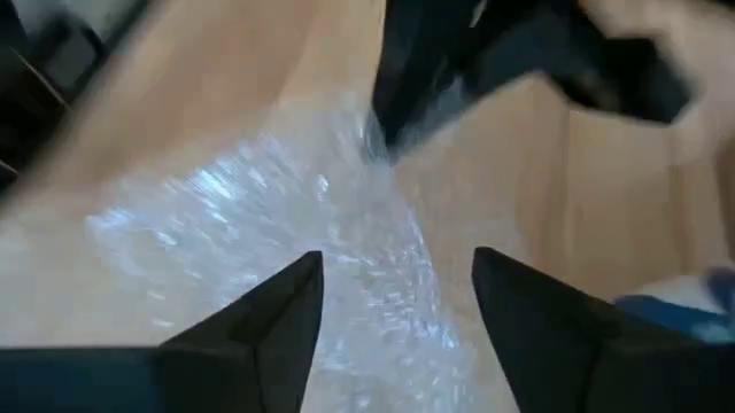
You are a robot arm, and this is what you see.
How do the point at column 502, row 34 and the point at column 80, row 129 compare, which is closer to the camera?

point at column 502, row 34

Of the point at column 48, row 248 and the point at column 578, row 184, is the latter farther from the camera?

Yes

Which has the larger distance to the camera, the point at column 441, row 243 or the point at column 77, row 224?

point at column 441, row 243

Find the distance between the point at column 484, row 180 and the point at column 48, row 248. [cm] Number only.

21.0

